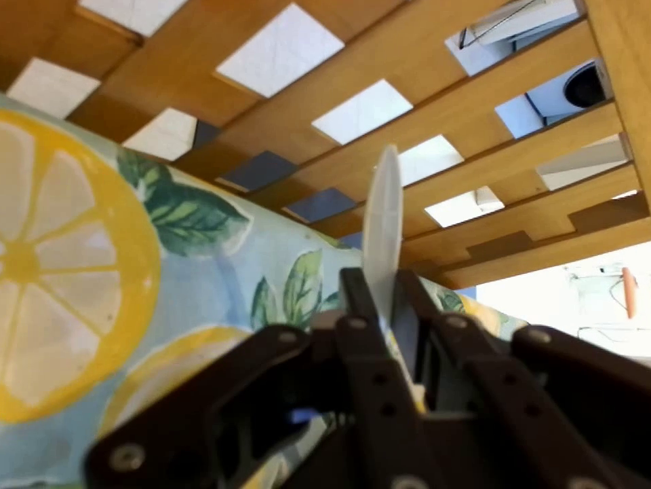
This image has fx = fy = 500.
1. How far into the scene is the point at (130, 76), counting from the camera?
16.4 centimeters or so.
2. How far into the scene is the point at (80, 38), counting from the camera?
14.3 centimeters or so.
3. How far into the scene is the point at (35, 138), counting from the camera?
13.1 centimeters or so.
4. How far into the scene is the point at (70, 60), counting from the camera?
15.0 centimeters or so.
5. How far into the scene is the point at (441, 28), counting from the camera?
18.0 centimeters or so.
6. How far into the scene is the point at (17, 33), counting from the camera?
13.2 centimeters or so.
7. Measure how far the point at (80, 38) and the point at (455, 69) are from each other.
Best guess: 14.1 centimeters.
